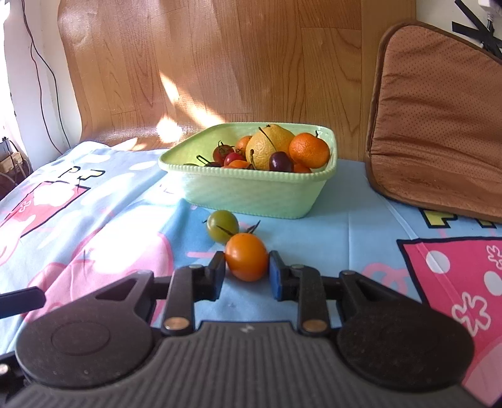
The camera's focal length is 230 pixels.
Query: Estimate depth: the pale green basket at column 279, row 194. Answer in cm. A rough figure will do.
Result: The pale green basket at column 279, row 194 sits about 19 cm away.
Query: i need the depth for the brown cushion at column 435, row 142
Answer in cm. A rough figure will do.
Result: The camera is 27 cm from the brown cushion at column 435, row 142.
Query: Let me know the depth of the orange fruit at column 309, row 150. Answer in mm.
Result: Estimated at 219 mm.
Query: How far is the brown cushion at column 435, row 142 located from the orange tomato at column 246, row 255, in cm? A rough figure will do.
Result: Estimated: 36 cm.
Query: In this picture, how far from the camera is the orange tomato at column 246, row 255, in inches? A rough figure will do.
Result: About 5 in from the camera.
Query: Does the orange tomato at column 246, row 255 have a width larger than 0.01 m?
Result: yes
